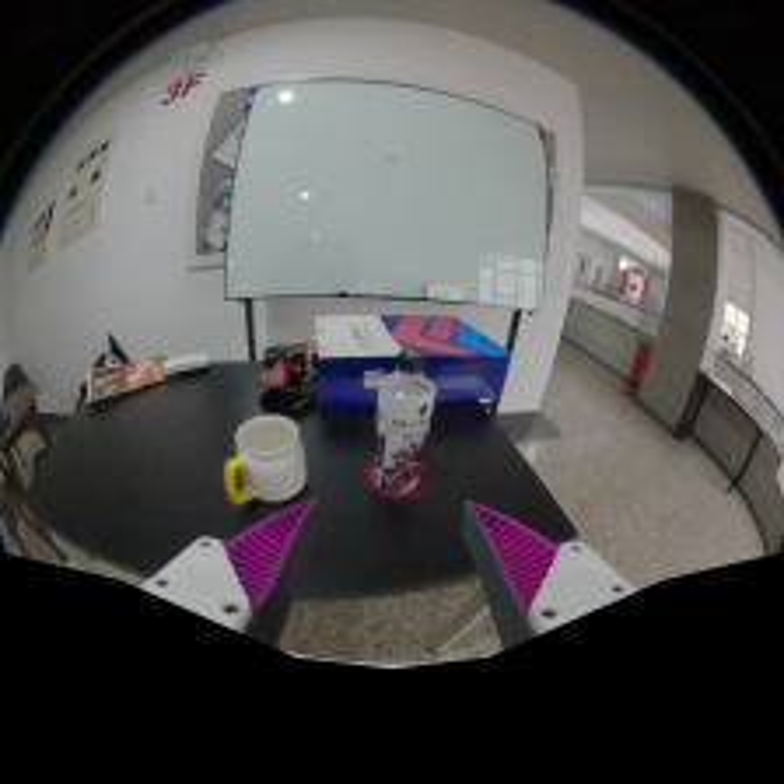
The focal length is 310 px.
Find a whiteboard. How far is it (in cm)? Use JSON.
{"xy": [372, 190], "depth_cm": 86.3}
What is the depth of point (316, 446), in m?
0.48
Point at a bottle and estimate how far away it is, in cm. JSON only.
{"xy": [407, 397], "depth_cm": 33.2}
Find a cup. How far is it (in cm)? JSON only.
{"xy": [271, 456], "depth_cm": 32.7}
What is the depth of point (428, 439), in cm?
52.6
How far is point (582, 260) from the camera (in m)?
3.82
